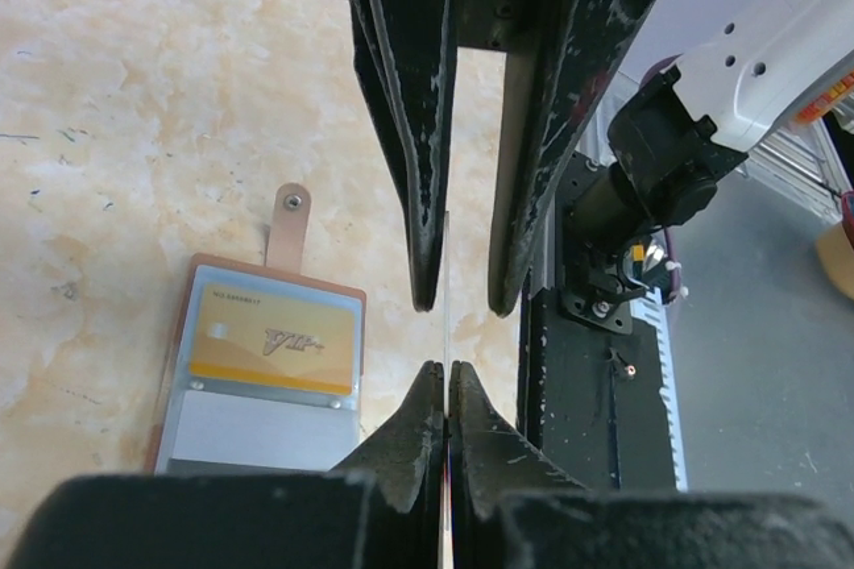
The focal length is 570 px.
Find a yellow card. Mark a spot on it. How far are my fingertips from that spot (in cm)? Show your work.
Where the fingertips would meet: pixel (448, 377), depth ≈ 14.9 cm
Yellow card: pixel (273, 341), depth ≈ 30.9 cm
Forward = object depth - fingertip depth = 30.9 - 14.9 = 16.0 cm
Right of the fingertips ≈ -9.5 cm
Down from the fingertips ≈ 0.2 cm
Total distance = sqrt(forward^2 + right^2 + down^2) = sqrt(16.0^2 + (-9.5)^2 + 0.2^2) = 18.6 cm
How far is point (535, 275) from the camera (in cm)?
46.3
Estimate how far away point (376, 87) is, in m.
0.157
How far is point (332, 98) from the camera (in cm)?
44.5
